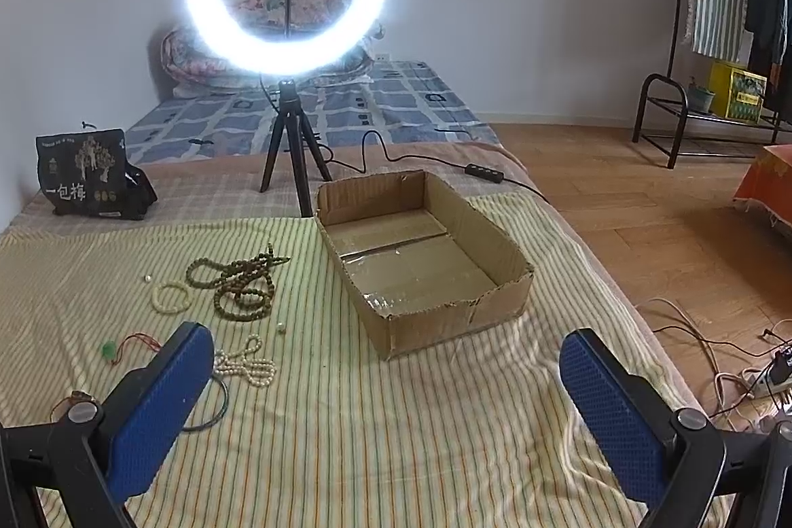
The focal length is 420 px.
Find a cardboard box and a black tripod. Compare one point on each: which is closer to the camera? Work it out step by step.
Cardboard box: at (430, 272), depth ≈ 48.6 cm
Black tripod: at (291, 121), depth ≈ 59.3 cm
Comparison: 48.6 < 59.3
Closer to the camera: cardboard box
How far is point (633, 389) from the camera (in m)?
0.072
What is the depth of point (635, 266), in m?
1.015
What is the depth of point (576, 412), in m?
0.306
